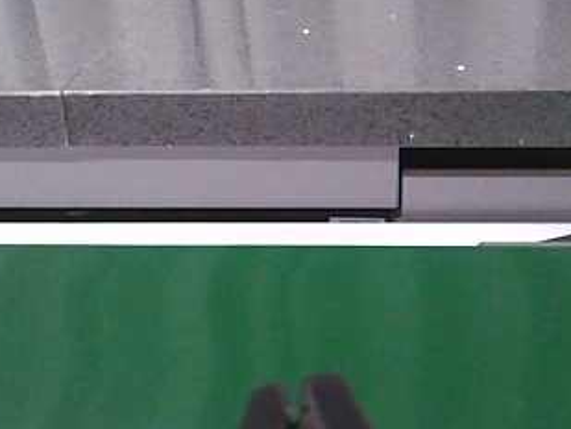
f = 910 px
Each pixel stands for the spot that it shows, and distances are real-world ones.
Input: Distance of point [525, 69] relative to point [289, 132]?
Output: 0.16 m.
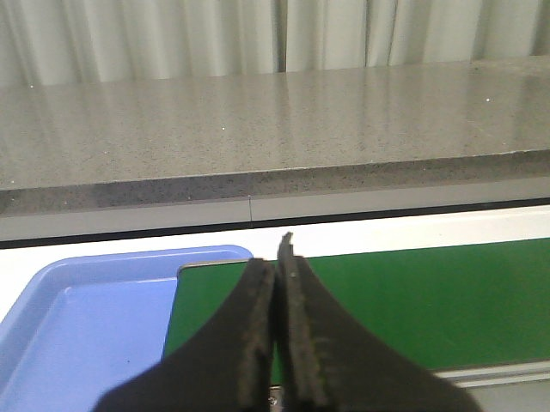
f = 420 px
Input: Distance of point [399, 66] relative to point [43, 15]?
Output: 0.92 m.
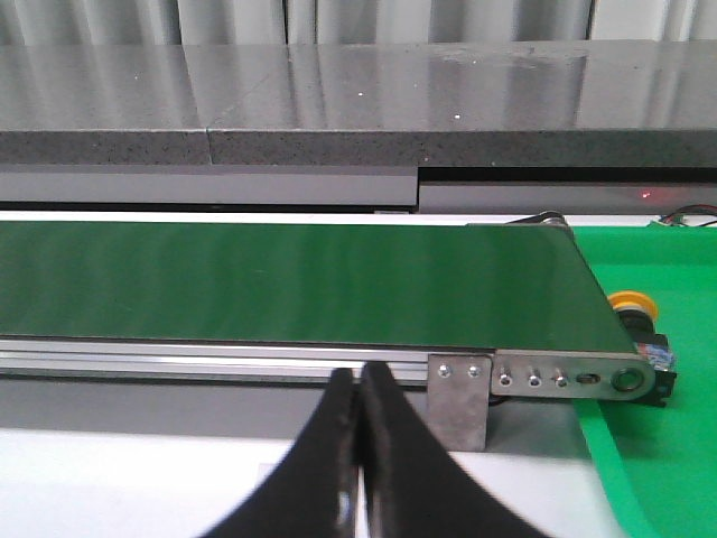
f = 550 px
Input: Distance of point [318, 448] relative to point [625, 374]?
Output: 0.25 m.
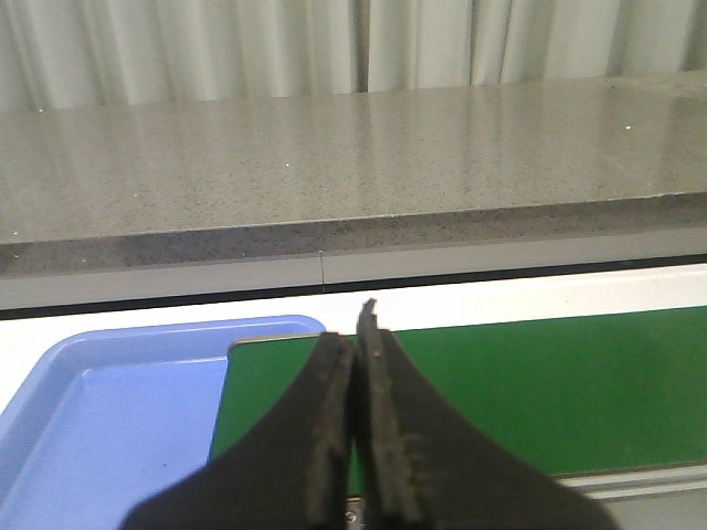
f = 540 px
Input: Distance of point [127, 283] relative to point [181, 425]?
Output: 0.22 m.
